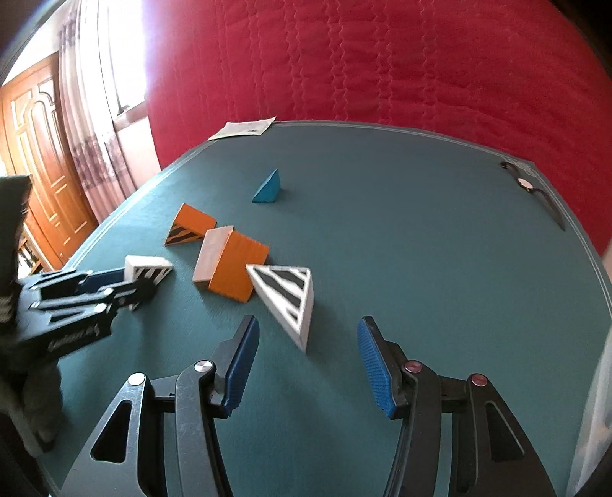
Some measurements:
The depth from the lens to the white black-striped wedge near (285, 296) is 12.5 cm.
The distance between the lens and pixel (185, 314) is 15.6 cm.
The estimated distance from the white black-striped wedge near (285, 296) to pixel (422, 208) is 17.2 cm.
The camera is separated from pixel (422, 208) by 21.6 cm.
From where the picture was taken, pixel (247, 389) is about 11.7 cm away.
